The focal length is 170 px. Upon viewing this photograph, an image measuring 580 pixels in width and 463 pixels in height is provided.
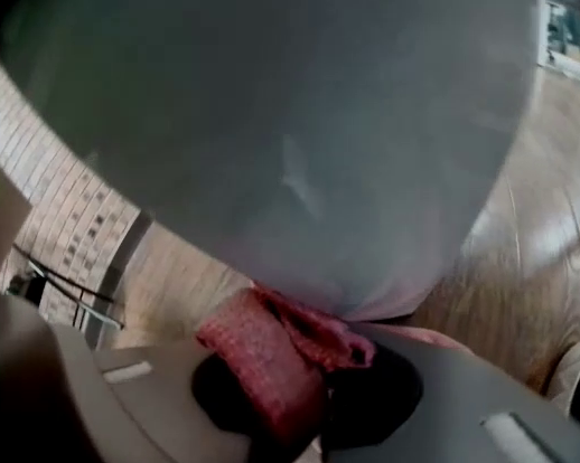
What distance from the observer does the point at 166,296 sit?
32.0 centimetres

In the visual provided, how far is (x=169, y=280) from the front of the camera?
349mm

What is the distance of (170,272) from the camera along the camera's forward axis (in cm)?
36.7

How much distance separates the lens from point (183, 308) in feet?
0.86

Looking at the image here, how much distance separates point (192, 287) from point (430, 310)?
343 millimetres

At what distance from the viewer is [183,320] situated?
9.70 inches

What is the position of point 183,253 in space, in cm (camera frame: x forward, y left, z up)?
(37.9, 26.0, -5.1)

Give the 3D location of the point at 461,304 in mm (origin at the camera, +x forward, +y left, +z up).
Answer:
(84, -131, -57)

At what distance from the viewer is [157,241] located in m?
0.59

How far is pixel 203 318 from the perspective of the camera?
0.733 feet

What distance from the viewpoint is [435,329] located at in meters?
0.09
